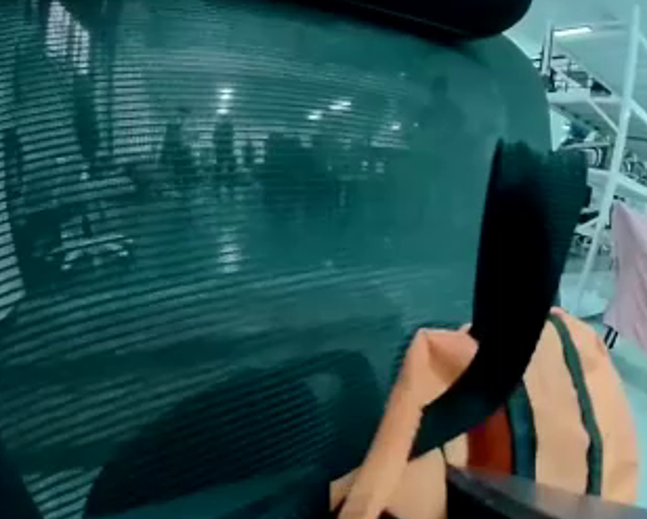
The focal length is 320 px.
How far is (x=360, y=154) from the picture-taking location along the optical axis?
0.20 metres

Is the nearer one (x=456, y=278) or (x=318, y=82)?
(x=318, y=82)

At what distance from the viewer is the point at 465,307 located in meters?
0.23

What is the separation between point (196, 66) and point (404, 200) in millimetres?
151

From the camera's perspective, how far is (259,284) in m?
0.18

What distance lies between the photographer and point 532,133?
0.27m

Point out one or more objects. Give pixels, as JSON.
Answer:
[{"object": "black strap", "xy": [522, 261]}]

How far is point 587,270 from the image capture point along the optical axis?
55.51 inches

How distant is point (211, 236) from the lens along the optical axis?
169 millimetres

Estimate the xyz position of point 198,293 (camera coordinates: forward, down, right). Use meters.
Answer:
(0.165, 0.016, -0.066)

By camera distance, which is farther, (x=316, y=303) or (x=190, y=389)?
(x=316, y=303)

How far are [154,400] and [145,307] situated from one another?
0.05 metres

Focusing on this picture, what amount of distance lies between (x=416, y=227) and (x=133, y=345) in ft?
0.61

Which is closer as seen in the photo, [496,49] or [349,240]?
[349,240]

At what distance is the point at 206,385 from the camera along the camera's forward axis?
0.533 feet

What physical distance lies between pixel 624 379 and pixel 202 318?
2.01m

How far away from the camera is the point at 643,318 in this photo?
0.94m

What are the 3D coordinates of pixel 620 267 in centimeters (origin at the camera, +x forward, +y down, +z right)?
(109.3, -1.5, 135.2)
